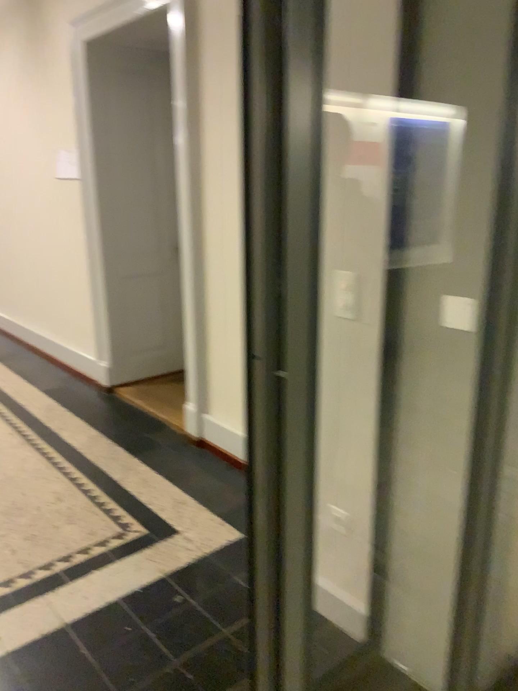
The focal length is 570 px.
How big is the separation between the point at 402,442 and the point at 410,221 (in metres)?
0.45

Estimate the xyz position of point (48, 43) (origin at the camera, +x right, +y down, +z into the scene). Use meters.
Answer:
(-1.60, -2.26, 4.41)

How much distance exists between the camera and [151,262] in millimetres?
4215

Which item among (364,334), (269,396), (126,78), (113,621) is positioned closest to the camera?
(364,334)

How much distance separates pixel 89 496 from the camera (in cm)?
286

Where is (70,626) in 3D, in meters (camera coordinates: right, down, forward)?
(-0.66, 1.01, 2.02)

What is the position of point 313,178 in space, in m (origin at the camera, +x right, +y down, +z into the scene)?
(0.10, -0.30, 1.08)

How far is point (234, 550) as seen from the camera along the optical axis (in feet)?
7.95

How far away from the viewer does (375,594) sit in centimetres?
133

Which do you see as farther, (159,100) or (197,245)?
(159,100)

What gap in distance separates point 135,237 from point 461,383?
3295 millimetres

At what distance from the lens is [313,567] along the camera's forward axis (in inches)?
51.4

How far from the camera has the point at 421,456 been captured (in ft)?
3.94

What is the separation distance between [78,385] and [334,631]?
349cm

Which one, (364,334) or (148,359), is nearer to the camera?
(364,334)

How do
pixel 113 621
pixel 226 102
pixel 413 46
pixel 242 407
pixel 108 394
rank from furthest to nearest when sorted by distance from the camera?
1. pixel 108 394
2. pixel 242 407
3. pixel 226 102
4. pixel 113 621
5. pixel 413 46

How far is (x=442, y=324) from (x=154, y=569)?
5.59 ft

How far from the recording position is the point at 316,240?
3.62 ft

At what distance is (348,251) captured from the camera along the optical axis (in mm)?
1129

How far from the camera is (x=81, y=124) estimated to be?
381cm

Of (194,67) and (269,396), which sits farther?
(194,67)

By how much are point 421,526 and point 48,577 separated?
5.42 ft

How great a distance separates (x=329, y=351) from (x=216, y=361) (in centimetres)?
211
